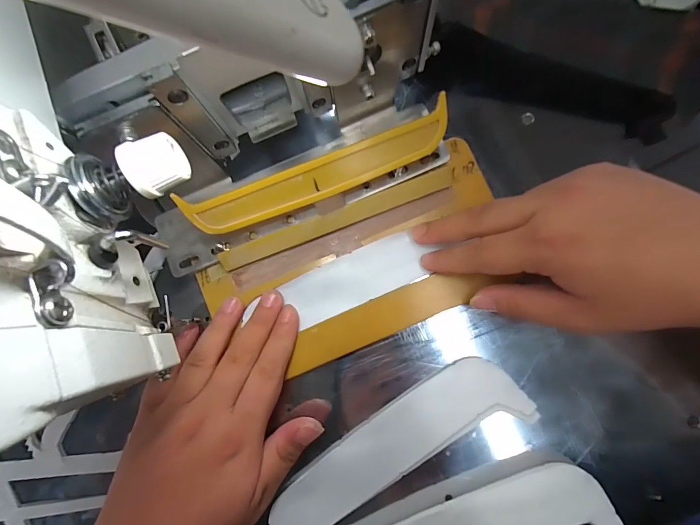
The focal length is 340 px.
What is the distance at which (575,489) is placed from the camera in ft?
0.714

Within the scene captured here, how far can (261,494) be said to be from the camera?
0.211m

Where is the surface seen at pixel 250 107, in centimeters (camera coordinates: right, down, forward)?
(-7.0, -10.8, 23.7)

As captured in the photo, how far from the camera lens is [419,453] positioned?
0.233 meters

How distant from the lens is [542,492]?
222 millimetres

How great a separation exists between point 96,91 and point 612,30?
329mm

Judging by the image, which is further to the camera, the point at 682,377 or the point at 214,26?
the point at 682,377

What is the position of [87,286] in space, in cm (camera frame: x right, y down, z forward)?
(-9.0, 0.8, 11.7)

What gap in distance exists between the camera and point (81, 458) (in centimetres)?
25.4

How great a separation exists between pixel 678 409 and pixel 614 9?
11.13 inches

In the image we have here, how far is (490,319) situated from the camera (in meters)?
0.247

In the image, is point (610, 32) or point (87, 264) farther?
point (610, 32)

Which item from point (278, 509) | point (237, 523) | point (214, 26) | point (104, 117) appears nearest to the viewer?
point (214, 26)

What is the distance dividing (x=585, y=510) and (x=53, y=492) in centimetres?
36.7

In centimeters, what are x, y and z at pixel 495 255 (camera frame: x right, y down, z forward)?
(8.6, -0.4, 20.0)

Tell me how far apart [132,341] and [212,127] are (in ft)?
0.445

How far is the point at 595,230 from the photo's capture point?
16.6 cm

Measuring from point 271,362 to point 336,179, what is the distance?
0.131 meters

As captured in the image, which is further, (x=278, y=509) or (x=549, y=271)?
(x=278, y=509)

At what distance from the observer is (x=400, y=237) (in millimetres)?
255

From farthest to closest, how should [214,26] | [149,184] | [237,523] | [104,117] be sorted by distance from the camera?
[237,523], [104,117], [149,184], [214,26]

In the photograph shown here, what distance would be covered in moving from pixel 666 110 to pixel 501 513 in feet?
1.003

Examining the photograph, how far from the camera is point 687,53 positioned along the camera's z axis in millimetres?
238
